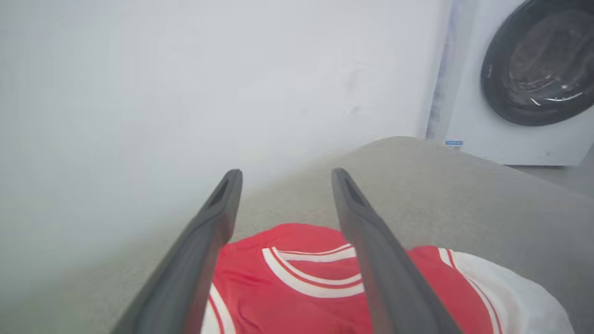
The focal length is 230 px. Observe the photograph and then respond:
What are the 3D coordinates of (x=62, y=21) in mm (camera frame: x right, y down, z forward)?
(-361, -214, 325)

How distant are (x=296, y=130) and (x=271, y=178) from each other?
0.507ft

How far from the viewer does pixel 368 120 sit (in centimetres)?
76.2

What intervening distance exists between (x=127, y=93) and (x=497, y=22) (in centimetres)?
107.9

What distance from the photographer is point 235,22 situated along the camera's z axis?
1.486ft

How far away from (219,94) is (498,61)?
36.92 inches

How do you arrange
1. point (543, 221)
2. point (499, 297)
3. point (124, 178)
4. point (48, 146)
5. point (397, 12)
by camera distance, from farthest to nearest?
point (397, 12)
point (124, 178)
point (48, 146)
point (543, 221)
point (499, 297)

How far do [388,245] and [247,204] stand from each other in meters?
0.35

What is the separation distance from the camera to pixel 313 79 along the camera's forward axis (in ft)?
1.95

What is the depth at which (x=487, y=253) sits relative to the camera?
27.5cm

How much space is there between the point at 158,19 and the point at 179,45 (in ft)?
0.17

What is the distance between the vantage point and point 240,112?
0.53m

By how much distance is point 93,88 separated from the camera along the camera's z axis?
0.38m

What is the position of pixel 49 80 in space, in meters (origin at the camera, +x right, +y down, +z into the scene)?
(-0.396, -0.127, 0.342)

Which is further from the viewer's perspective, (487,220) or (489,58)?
(489,58)

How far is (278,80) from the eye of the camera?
1.794ft

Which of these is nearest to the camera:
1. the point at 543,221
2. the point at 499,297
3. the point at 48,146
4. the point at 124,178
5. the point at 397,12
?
the point at 499,297

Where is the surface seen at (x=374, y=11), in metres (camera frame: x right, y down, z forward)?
(0.219, -0.410, 0.616)

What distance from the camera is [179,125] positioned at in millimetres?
469

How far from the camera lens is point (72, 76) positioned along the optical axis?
1.166 ft

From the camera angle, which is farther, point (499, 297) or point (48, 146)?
point (48, 146)

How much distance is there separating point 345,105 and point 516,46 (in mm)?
640

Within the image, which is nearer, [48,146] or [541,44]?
[48,146]
